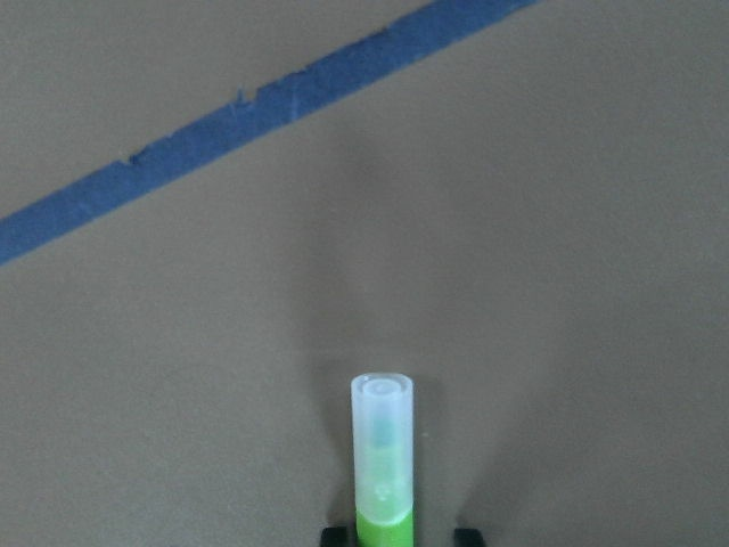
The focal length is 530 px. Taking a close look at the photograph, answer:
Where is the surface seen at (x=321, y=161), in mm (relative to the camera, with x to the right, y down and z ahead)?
(-11, -28, 130)

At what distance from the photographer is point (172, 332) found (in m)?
0.141

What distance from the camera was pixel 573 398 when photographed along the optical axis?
0.145 metres

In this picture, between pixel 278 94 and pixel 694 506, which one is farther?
pixel 694 506

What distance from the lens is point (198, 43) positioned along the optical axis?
12.3 cm

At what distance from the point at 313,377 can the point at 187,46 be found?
0.289ft

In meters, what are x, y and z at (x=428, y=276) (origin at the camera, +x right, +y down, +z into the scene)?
(0.016, 0.000, 0.137)

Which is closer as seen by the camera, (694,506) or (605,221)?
(605,221)

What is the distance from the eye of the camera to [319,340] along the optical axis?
0.141 m

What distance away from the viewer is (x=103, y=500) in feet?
0.507

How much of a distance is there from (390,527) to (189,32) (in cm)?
13.4

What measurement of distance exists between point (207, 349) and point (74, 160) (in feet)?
0.189

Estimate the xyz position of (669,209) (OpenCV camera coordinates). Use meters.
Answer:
(0.076, -0.017, 0.132)

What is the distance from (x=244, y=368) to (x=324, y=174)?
5.6 cm

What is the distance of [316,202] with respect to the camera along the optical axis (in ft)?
0.434

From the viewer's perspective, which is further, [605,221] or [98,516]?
[98,516]

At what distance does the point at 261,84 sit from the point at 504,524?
0.138 m

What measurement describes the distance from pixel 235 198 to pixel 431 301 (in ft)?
0.185

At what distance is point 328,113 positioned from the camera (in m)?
0.127

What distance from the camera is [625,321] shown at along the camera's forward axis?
0.140m

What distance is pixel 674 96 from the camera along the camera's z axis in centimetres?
12.6
